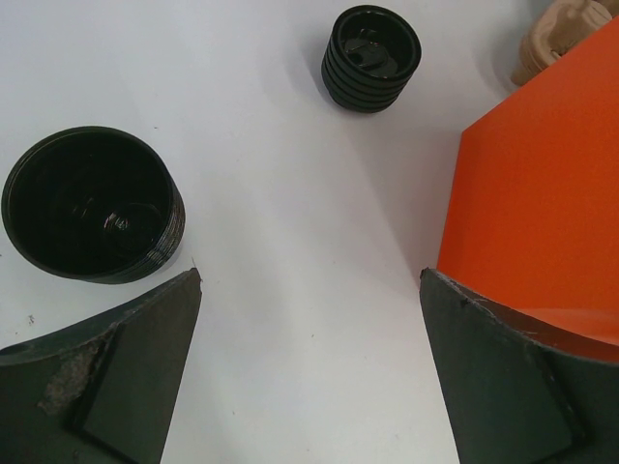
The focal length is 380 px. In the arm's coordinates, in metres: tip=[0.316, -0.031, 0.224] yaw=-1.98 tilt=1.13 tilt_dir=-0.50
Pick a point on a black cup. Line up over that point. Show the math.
Black cup: pixel (93, 210)
Going straight down, the gripper lands at: (271, 306)
Offset right in the image ≈ -0.146 m
Offset up in the image ≈ 0.073 m
Image right, in the arm's axes = (cos(yaw), sin(yaw)) = (cos(-1.98), sin(-1.98)) = (-0.398, -0.917)
Image up, in the arm's axes = (-sin(yaw), cos(yaw)) = (0.917, -0.398)
Move = offset right * image right + offset up * image up = -0.146 * (-0.398, -0.917) + 0.073 * (0.917, -0.398) = (0.125, 0.105) m
Goal = tip + move = (0.316, -0.031) + (0.125, 0.105) = (0.441, 0.074) m
Length of the move = sqrt(0.125^2 + 0.105^2) = 0.163 m
Already lined up (within 0.02 m)? 0.163 >= 0.02, so no
